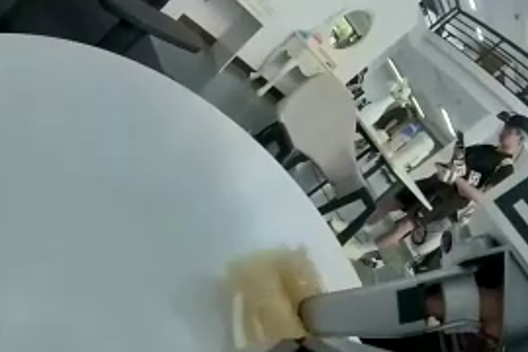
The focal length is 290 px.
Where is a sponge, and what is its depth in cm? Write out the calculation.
Location: (268, 292)
Endpoints: (231, 304), (321, 288)
Apparent size = √((321 - 231)² + (304 - 288)²) = 91 px
Physical size ≈ 6.3 cm
Distance from the camera = focal length · physical size / apparent size = 290 · 6.3 / 91 = 20.1 cm
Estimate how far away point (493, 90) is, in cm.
404.1
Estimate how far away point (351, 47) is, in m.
3.299
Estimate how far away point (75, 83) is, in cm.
19.5
